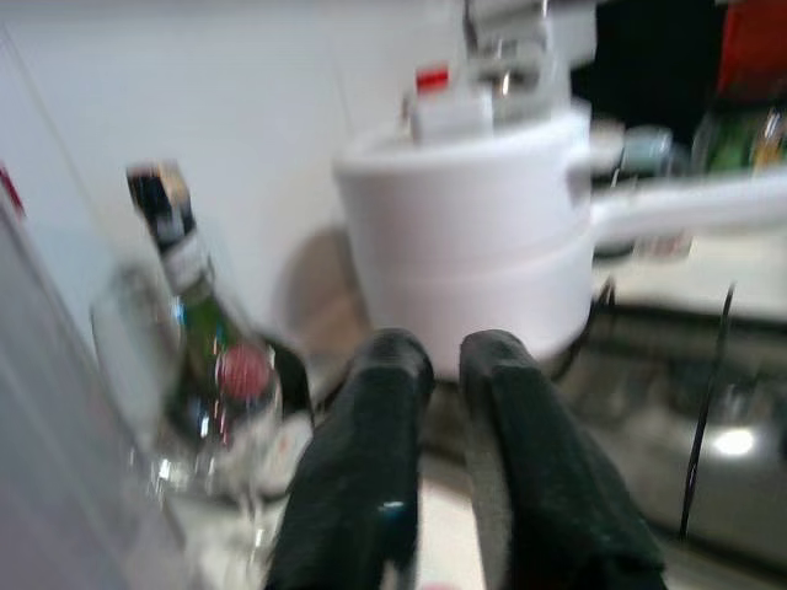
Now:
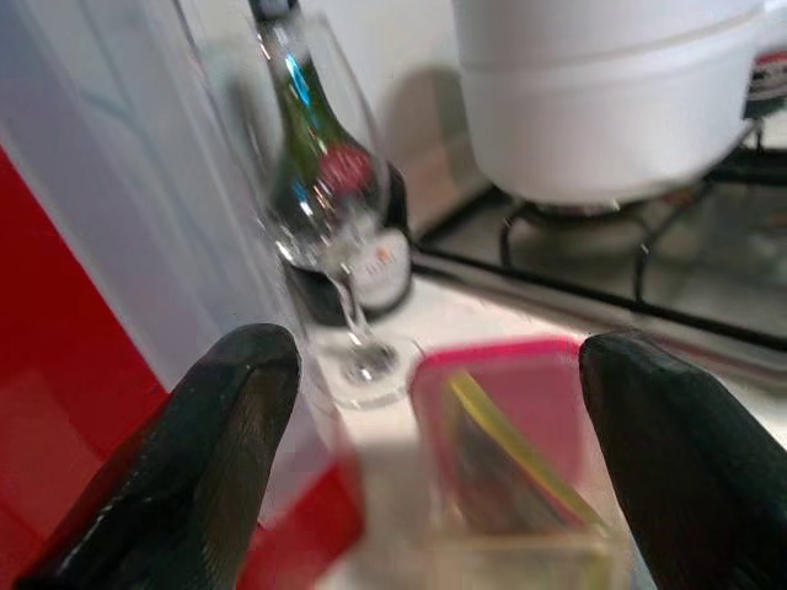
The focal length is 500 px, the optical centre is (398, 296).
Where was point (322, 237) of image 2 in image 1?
[219, 452]
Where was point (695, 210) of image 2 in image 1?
[568, 369]
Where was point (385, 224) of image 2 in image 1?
[284, 415]
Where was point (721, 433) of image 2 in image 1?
on the gripper
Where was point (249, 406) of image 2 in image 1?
on the gripper
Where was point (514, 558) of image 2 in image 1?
out of view
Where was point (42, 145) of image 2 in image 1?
out of view
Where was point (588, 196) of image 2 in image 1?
hidden
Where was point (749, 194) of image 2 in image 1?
[610, 351]
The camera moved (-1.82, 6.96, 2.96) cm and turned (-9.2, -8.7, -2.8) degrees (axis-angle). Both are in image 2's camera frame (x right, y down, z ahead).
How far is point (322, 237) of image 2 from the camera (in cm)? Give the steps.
Match in image 1: (219, 452)
Lens distortion: small
Corrected for the turn = (219, 452) rotated by (9.2, 8.7, 2.8) degrees = (301, 356)
Disparity in y = 356 - 237 = 119 px
Pixels from centre = 356 - 296 = 60 px
Depth = (focal length · move down - pixels from centre · move ahead) / disparity = (500 · 6.96 - 60 · 2.96) / 119 = (3480 - 177.6) / 119 = 3302.4 / 119 = 27.8 cm
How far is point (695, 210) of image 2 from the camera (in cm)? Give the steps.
Match in image 1: (568, 369)
Lens distortion: small
Corrected for the turn = (568, 369) rotated by (9.2, 8.7, 2.8) degrees = (653, 301)
Disparity in y = 301 - 210 = 91 px
Pixels from centre = 301 - 296 = 5 px
Depth = (focal length · move down - pixels from centre · move ahead) / disparity = (500 · 6.96 - 5 · 2.96) / 91 = (3480 - 14.8) / 91 = 3465.2 / 91 = 38.1 cm
